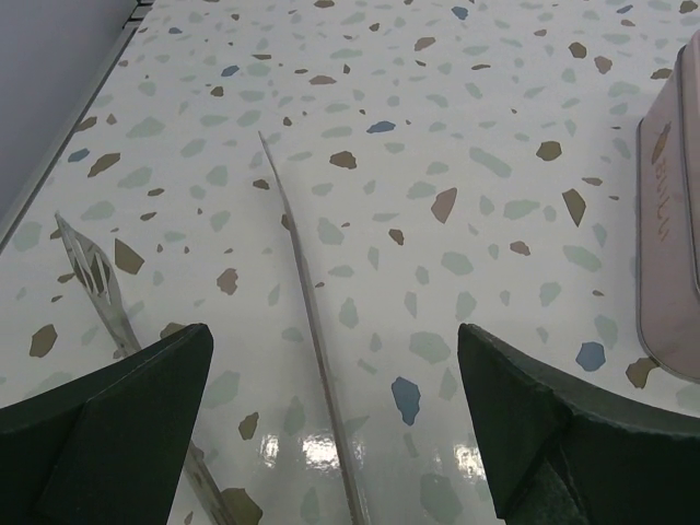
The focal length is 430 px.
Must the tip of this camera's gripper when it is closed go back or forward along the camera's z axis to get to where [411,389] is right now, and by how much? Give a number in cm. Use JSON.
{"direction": "forward", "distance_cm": 4.9}

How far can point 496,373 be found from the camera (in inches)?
4.43

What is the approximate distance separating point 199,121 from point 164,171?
0.166 feet

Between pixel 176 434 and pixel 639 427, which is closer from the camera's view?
pixel 639 427

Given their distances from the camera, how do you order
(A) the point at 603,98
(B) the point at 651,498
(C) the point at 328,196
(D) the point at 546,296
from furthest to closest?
(A) the point at 603,98 > (C) the point at 328,196 > (D) the point at 546,296 > (B) the point at 651,498

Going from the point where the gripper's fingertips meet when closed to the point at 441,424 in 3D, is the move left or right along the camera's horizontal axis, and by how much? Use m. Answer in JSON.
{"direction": "right", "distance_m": 0.045}

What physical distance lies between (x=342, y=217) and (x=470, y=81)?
0.497ft

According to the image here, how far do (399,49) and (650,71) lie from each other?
0.18 m

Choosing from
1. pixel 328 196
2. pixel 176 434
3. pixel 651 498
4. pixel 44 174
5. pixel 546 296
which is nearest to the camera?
pixel 651 498

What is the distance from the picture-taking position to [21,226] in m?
0.28

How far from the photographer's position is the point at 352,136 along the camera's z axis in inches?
11.44

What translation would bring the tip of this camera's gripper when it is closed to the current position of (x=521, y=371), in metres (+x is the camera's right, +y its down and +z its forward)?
(0.047, 0.001, -0.047)

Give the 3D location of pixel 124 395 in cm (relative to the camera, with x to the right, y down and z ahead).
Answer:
(-5.1, 2.8, 9.3)

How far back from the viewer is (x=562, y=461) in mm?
78

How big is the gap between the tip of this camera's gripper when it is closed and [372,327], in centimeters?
6.9

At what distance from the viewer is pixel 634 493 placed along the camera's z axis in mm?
58

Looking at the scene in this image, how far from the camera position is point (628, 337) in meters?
0.20

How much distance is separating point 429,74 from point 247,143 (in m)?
0.14

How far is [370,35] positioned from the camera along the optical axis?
35.4 centimetres

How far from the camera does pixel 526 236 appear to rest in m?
0.24

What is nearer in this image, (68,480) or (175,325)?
(68,480)

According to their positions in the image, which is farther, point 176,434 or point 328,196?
point 328,196

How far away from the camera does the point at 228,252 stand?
9.78 inches

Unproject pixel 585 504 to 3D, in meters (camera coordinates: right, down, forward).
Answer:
(0.038, 0.040, 0.070)

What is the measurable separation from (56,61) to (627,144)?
0.46m

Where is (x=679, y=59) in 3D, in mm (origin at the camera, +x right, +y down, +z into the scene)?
(175, -112, 229)

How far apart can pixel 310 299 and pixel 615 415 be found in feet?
0.55
